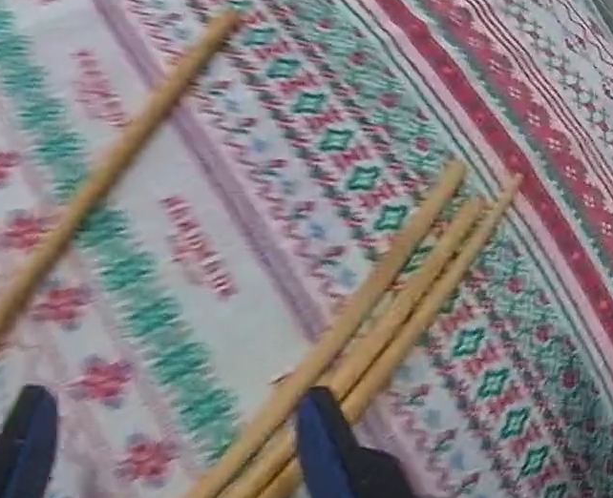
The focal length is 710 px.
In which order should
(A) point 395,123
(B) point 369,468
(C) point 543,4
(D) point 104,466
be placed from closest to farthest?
(B) point 369,468 → (D) point 104,466 → (A) point 395,123 → (C) point 543,4

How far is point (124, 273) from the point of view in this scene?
196 mm

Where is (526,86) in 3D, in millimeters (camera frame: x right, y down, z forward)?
(117, -83, 297)

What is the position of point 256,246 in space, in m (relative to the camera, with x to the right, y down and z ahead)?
(-0.018, -0.001, 0.217)

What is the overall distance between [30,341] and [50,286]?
0.019m

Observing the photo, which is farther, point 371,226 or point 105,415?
point 371,226

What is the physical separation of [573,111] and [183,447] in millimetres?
256

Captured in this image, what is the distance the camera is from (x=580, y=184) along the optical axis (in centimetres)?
28.4

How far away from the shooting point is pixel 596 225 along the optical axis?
0.277 meters

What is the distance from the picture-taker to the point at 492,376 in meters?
0.229

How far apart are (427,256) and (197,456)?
0.374ft

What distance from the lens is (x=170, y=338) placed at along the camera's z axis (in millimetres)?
195

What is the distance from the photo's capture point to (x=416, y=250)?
237mm

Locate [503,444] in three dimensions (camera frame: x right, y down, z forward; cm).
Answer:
(7.9, 7.3, 22.2)

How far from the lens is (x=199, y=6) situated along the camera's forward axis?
9.85 inches

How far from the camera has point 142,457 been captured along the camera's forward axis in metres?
0.180

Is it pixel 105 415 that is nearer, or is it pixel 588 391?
pixel 105 415

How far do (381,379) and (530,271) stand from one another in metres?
0.088

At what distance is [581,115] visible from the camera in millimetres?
301

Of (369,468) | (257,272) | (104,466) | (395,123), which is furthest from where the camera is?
(395,123)

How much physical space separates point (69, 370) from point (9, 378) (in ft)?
0.065

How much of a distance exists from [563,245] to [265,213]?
14.0 centimetres

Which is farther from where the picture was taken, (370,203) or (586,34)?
(586,34)
